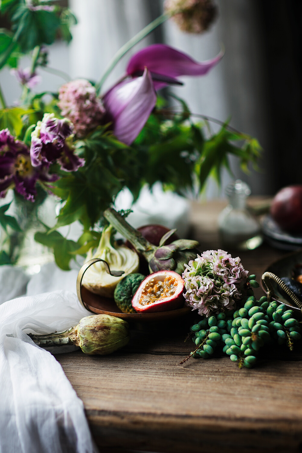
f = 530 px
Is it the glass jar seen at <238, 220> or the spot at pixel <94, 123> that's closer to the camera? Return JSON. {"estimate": "spot at pixel <94, 123>"}
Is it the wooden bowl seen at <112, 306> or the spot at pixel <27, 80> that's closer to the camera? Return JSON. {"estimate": "wooden bowl seen at <112, 306>"}
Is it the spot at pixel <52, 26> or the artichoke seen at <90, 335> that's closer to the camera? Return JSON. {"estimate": "artichoke seen at <90, 335>"}
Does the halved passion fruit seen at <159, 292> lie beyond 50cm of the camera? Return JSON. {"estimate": true}
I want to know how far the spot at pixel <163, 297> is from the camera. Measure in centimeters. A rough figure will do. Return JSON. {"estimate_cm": 65}
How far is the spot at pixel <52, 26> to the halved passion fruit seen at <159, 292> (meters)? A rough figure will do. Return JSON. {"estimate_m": 0.47}
